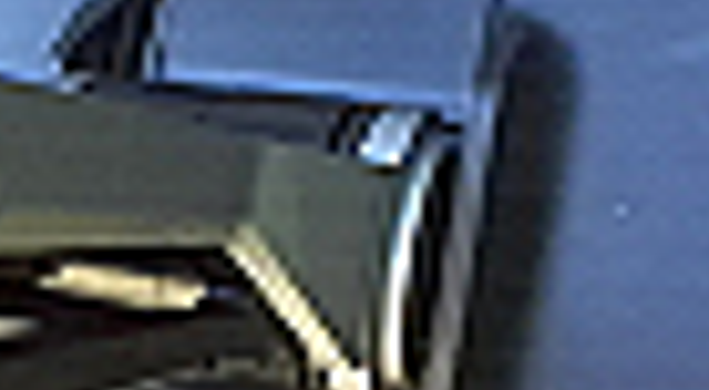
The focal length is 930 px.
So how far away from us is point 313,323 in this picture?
29.6 cm.
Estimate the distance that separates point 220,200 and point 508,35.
20.1 cm.
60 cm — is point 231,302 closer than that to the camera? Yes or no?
Yes.
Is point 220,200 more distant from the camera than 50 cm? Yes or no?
No.
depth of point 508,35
40.0 cm.
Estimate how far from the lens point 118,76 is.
47.9 cm.
